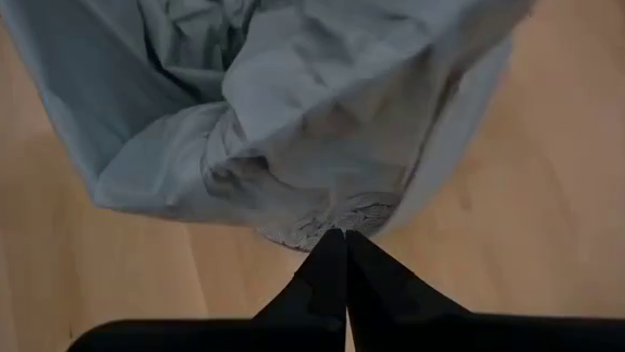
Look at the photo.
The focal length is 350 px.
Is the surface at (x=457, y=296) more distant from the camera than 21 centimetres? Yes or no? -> yes
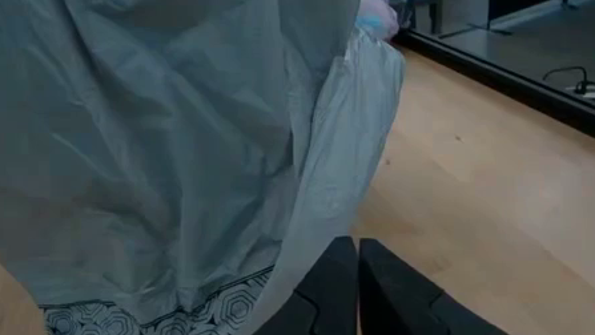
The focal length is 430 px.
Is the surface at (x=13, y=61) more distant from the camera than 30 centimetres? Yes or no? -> no
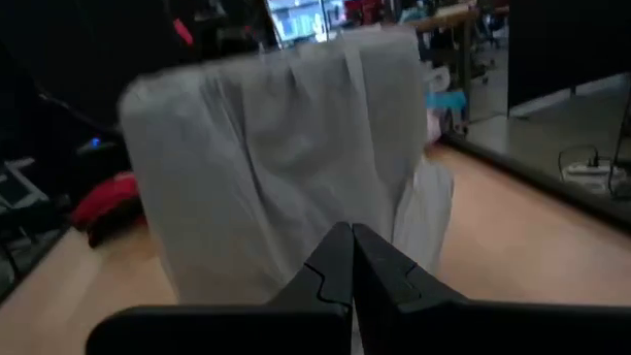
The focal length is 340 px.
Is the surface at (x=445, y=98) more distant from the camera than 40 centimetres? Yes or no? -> yes
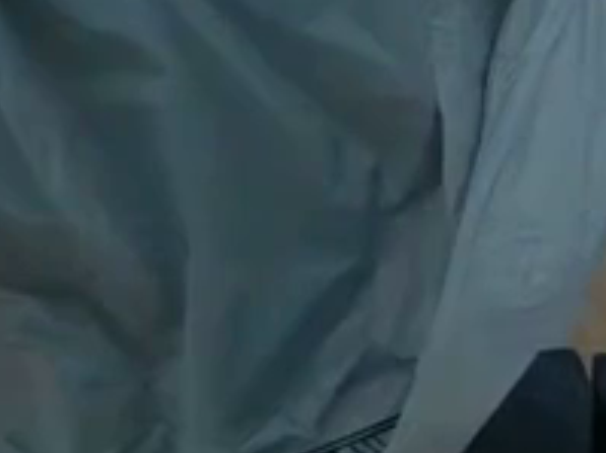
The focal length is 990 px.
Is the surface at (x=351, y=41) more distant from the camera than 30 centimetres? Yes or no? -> no
